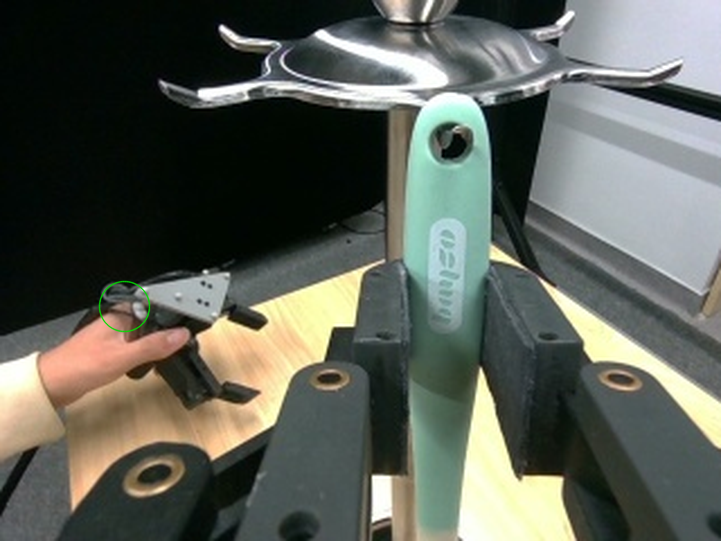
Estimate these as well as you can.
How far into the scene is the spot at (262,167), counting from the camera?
The spot at (262,167) sits 5.2 feet from the camera.

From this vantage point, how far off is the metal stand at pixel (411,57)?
Relative to the camera, the metal stand at pixel (411,57) sits at a depth of 0.4 feet.

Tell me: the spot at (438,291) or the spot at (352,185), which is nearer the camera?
Between the spot at (438,291) and the spot at (352,185), the one that comes first in depth is the spot at (438,291).

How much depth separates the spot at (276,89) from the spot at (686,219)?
The range offset of the spot at (686,219) beyond the spot at (276,89) is 4.1 feet.

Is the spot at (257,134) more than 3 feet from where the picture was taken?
Yes

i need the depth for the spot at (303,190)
Along the camera's viewing axis, the spot at (303,190) is 5.7 feet out.

